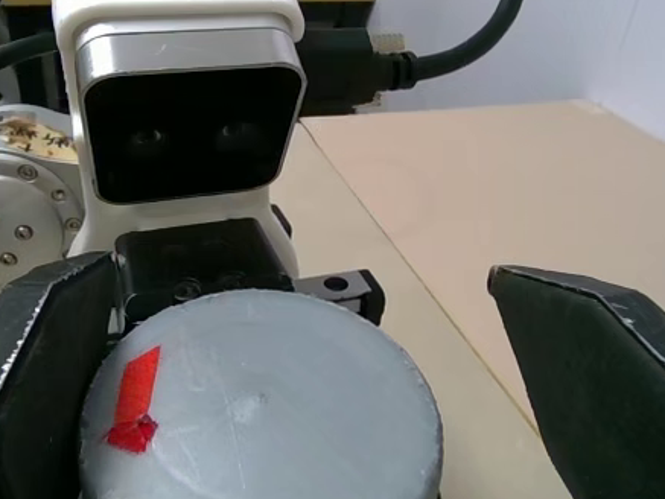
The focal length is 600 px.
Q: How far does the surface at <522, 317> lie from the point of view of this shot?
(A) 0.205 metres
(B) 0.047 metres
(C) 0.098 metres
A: (C) 0.098 metres
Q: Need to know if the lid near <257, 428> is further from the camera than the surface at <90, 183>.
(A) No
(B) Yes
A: (A) No
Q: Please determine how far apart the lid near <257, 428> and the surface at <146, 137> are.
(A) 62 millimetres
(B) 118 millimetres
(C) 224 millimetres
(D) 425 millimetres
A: (A) 62 millimetres
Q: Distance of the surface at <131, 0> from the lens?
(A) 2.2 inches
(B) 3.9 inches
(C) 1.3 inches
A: (B) 3.9 inches
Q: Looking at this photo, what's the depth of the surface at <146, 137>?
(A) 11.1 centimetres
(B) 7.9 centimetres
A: (A) 11.1 centimetres
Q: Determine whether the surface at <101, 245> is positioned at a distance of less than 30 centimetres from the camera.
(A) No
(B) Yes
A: (B) Yes
